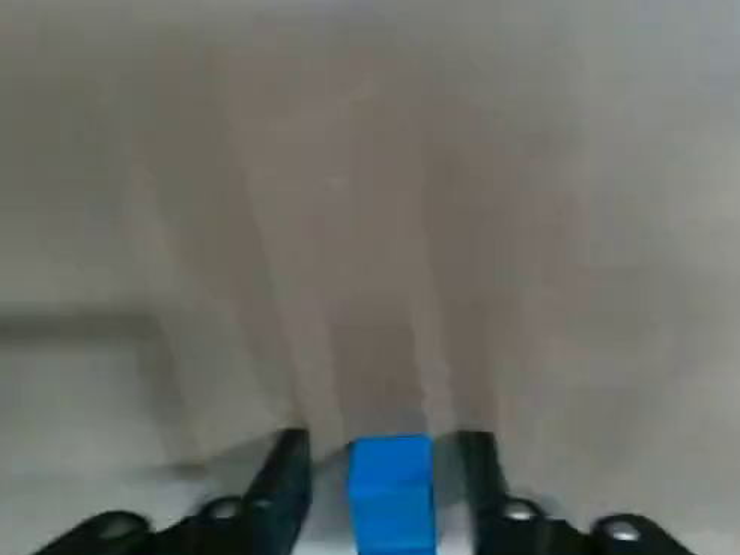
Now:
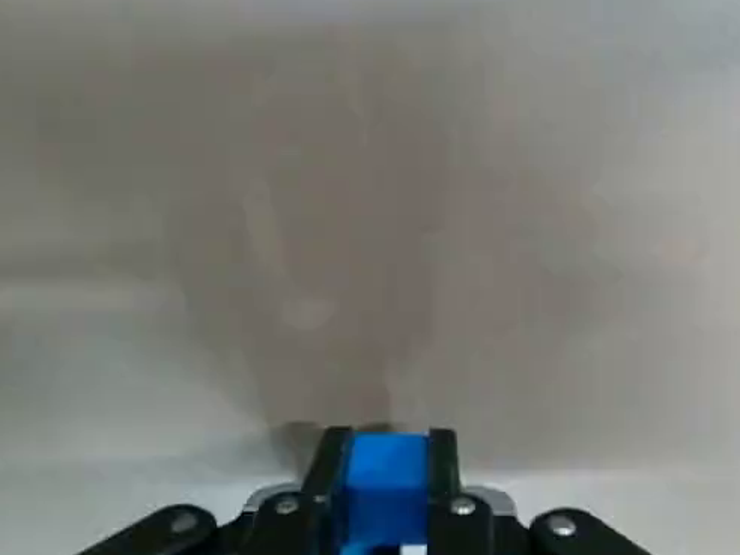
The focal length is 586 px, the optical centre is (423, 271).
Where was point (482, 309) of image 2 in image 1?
[542, 351]
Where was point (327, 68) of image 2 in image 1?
[379, 90]
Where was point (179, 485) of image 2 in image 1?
hidden
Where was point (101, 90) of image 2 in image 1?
[134, 116]
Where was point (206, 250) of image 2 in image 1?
[244, 287]
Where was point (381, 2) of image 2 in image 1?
[440, 18]
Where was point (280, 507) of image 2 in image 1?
on the gripper
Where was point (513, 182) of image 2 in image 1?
[581, 214]
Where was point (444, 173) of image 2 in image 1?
[505, 205]
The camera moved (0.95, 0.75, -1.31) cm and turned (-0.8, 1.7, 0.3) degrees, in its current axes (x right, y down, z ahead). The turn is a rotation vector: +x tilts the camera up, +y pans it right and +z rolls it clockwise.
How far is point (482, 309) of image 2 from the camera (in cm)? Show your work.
Same point in image 1: (542, 351)
Lens distortion: small
Corrected for the turn = (542, 351) rotated by (0.8, -1.7, -0.3) degrees = (524, 342)
Shift in x = 524 - 482 = 42 px
Pixels from centre = 524 - 423 = 101 px
Depth = (focal length × move right - pixels from centre × move ahead) / shift = (586 × 0.95 - 101 × (-1.31)) / 42 = (556.7 - (-132.31)) / 42 = 689.01 / 42 = 16.4 cm
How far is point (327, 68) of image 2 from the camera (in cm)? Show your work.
Same point in image 1: (379, 90)
Lens distortion: small
Corrected for the turn = (379, 90) rotated by (0.8, -1.7, -0.3) degrees = (360, 81)
Shift in x = 360 - 327 = 33 px
Pixels from centre = 360 - 423 = -63 px
Depth = (focal length × move right - pixels from centre × move ahead) / shift = (586 × 0.95 - (-63) × (-1.31)) / 33 = (556.7 - 82.53) / 33 = 474.17 / 33 = 14.4 cm
